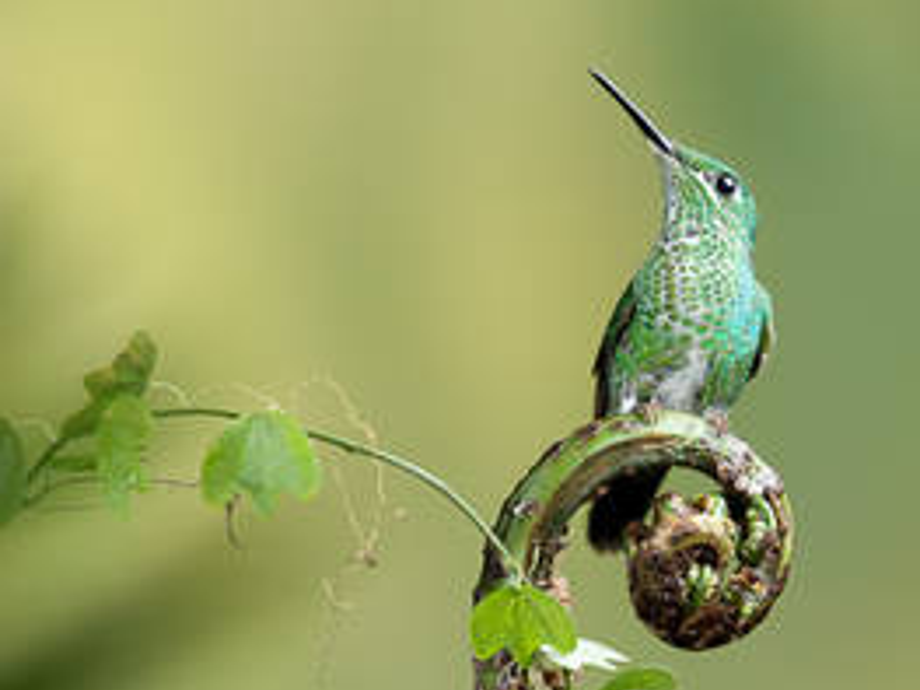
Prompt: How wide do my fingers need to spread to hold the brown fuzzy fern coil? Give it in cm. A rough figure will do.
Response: 4

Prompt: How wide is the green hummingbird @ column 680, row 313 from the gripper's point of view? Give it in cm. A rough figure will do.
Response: 3

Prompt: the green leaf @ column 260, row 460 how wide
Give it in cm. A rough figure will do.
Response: 2

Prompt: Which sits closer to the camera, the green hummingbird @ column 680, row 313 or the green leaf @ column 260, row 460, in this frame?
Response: green leaf

